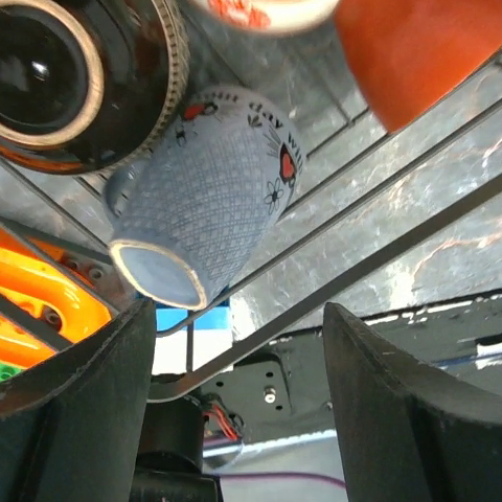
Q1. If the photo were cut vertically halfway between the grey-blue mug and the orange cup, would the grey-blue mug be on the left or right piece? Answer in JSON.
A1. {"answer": "left"}

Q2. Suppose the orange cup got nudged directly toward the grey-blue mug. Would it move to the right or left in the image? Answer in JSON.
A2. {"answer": "left"}

